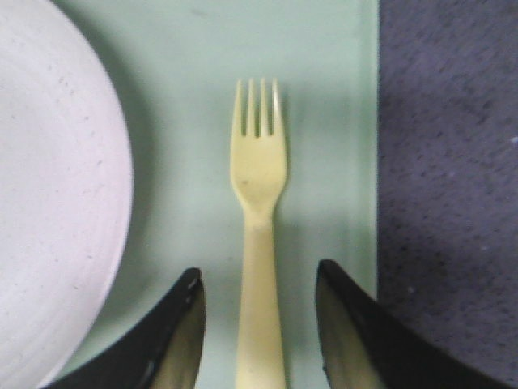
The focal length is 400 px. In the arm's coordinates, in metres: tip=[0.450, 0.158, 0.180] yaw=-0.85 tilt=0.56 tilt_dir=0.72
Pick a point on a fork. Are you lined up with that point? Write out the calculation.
Fork: at (257, 147)
Going straight down, the gripper lands at: (267, 286)
Gap right in the picture ≈ -0.003 m
Gap up in the picture ≈ 0.061 m
Picture right, in the arm's axes = (cos(yaw), sin(yaw)) = (cos(-0.85), sin(-0.85)) = (0.660, -0.751)
Picture up, in the arm's axes = (-sin(yaw), cos(yaw)) = (0.751, 0.660)
Move = gap right × picture right + gap up × picture up = -0.003 × (0.660, -0.751) + 0.061 × (0.751, 0.660) = (0.044, 0.043) m
New position = tip + move = (0.450, 0.158) + (0.044, 0.043) = (0.494, 0.201) m
Length of the move = √(0.044² + 0.043²) = 0.062 m
Lined up (within 0.02 m)? 0.062 ≥ 0.02, so no
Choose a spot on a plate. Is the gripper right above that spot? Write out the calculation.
Plate: at (65, 160)
Going straight down, the gripper lands at: (267, 286)
Gap right in the picture ≈ -0.087 m
Gap up in the picture ≈ 0.057 m
Picture right, in the arm's axes = (cos(yaw), sin(yaw)) = (cos(-0.85), sin(-0.85)) = (0.660, -0.751)
Picture up, in the arm's axes = (-sin(yaw), cos(yaw)) = (0.751, 0.660)
Move = gap right × picture right + gap up × picture up = -0.087 × (0.660, -0.751) + 0.057 × (0.751, 0.660) = (-0.015, 0.103) m
New position = tip + move = (0.450, 0.158) + (-0.015, 0.103) = (0.435, 0.261) m
Length of the move = √((-0.015)² + 0.103²) = 0.104 m
Lined up (within 0.02 m)? 0.104 ≥ 0.02, so no
